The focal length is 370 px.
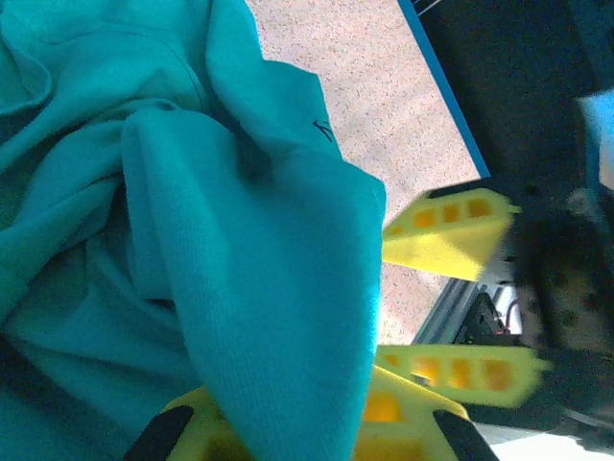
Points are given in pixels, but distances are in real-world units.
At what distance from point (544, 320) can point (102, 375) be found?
184 mm

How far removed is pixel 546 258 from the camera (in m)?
0.16

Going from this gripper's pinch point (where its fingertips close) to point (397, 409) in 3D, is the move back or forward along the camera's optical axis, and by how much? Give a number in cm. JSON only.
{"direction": "back", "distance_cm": 2.7}

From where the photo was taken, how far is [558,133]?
0.55 meters

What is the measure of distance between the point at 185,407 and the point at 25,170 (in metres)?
0.15

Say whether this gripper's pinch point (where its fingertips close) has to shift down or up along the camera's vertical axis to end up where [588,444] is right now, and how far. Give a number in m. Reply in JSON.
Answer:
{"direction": "down", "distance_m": 0.038}

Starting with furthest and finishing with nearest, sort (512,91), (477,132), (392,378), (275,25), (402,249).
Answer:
1. (477,132)
2. (512,91)
3. (275,25)
4. (402,249)
5. (392,378)

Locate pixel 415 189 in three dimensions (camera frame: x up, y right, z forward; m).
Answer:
(0.049, 0.133, 0.456)

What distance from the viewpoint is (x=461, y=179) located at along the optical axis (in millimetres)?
544

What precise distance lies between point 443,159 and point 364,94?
16.5cm

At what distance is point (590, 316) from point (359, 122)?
0.32 meters

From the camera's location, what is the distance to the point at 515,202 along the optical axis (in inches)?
6.19

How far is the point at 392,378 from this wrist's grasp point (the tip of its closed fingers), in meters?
0.03

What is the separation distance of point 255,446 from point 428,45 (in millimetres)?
645

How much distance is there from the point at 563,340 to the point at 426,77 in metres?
0.48

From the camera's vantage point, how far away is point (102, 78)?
17.5cm

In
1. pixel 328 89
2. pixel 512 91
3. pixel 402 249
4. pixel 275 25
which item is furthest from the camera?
pixel 512 91

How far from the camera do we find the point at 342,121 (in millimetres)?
391

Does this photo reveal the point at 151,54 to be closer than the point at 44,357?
No

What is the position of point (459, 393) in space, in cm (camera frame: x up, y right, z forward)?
(-5.6, 5.2, 12.6)

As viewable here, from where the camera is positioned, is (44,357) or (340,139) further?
(340,139)

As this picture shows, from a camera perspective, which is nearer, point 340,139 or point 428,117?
point 340,139

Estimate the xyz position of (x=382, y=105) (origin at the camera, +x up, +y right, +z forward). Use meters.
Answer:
(0.150, 0.091, 0.449)

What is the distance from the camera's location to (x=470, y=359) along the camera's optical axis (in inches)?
5.15

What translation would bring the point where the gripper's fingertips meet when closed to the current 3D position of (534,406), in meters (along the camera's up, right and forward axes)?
(-0.021, 0.070, 0.023)

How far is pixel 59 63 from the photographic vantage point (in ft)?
0.62

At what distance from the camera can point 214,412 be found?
6.3cm
